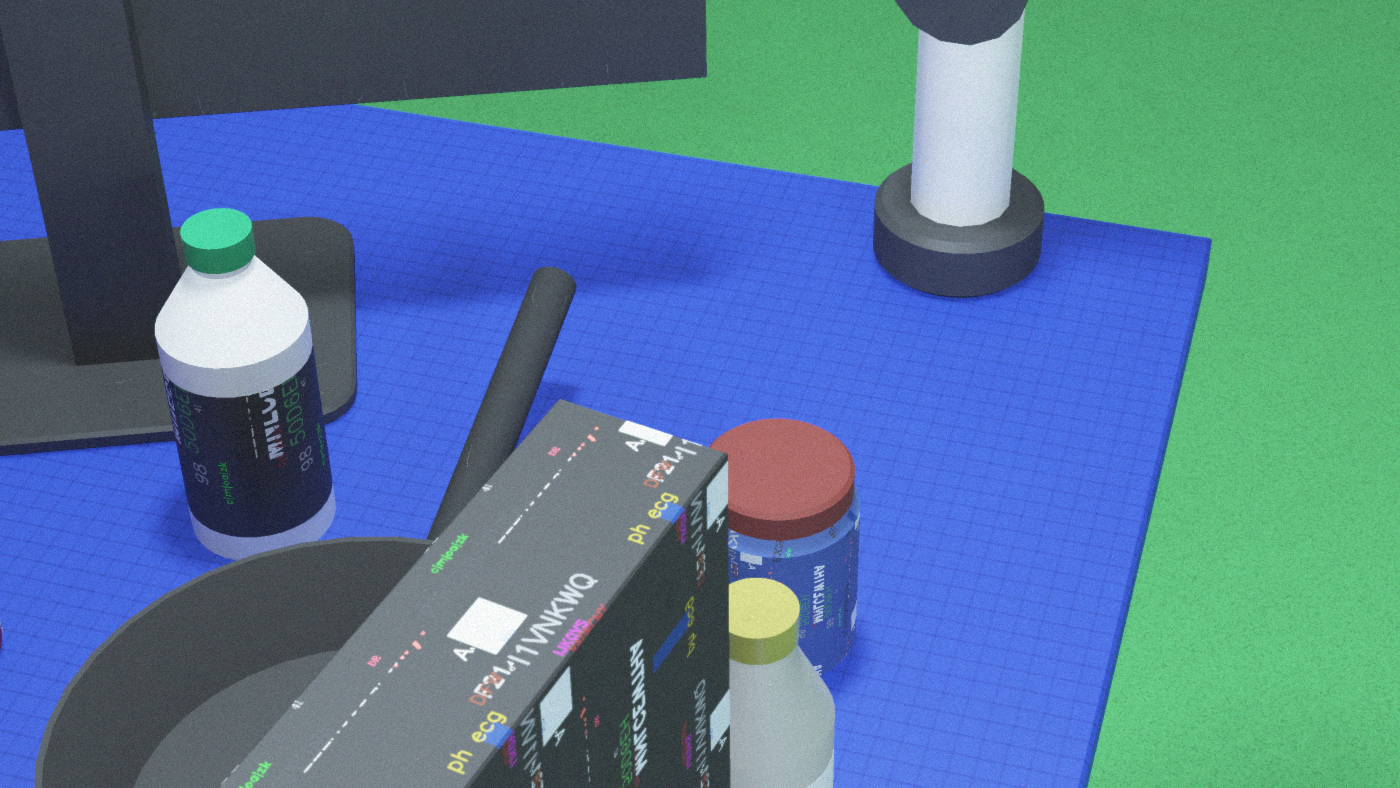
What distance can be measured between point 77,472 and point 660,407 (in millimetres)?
280

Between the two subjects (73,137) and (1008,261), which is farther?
(1008,261)

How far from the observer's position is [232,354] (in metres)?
1.05

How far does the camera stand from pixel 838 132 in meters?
2.56

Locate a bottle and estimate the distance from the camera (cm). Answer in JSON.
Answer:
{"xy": [775, 694], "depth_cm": 85.8}

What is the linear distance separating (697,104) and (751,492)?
163.5cm

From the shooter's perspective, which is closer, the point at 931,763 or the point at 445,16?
the point at 931,763

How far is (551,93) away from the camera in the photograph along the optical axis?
262.1 cm

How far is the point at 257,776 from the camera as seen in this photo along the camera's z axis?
61.9 centimetres

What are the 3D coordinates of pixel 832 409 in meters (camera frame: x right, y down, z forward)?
(0.065, 0.008, 1.200)

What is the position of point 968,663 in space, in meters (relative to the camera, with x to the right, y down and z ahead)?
(0.116, 0.117, 1.065)

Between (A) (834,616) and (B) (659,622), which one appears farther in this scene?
(A) (834,616)

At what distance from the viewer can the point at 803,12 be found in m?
2.74

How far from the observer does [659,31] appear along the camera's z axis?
116.8cm

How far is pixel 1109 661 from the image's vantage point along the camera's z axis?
106.6 cm

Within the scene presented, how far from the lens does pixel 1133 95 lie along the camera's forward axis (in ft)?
8.54

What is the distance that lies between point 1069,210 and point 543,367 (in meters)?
1.39

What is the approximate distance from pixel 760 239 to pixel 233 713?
414 millimetres
